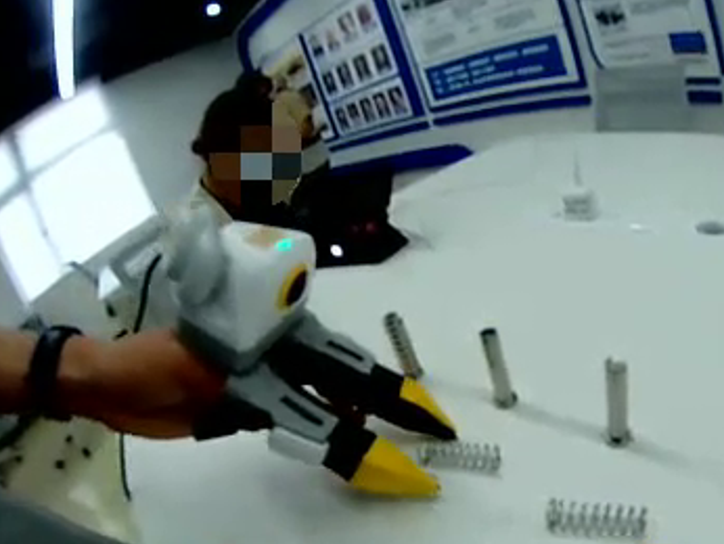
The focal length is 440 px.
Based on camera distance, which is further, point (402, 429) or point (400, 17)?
point (400, 17)

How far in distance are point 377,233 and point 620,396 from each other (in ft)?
1.47

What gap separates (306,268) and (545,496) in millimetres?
177

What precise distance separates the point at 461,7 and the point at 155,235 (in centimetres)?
210.9

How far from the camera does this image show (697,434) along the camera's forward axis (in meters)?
0.18

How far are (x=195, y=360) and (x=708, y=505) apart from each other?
0.28 m

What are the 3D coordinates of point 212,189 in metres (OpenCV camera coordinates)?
(-0.335, -0.191, 0.933)

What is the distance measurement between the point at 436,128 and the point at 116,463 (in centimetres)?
284.0

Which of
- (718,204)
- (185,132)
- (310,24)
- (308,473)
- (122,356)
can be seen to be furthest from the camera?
(185,132)

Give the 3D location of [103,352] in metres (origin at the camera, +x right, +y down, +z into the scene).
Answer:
(-0.160, 0.040, 0.232)

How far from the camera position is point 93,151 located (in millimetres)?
3635

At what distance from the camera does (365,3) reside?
107.82 inches

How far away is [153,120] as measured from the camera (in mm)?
3953

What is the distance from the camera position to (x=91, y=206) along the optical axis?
368.6cm

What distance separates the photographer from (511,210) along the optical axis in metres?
0.62

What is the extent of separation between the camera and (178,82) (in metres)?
4.04

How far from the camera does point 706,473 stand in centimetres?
15.6

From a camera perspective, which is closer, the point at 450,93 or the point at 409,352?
the point at 409,352

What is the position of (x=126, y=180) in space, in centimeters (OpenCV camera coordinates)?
(-234.1, -97.7, 386.4)

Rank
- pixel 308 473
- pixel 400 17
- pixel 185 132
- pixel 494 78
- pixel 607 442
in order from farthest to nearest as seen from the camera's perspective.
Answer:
1. pixel 185 132
2. pixel 400 17
3. pixel 494 78
4. pixel 308 473
5. pixel 607 442

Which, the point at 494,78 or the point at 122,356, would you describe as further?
the point at 494,78

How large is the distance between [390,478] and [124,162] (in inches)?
177.82

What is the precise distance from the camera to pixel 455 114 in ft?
8.90
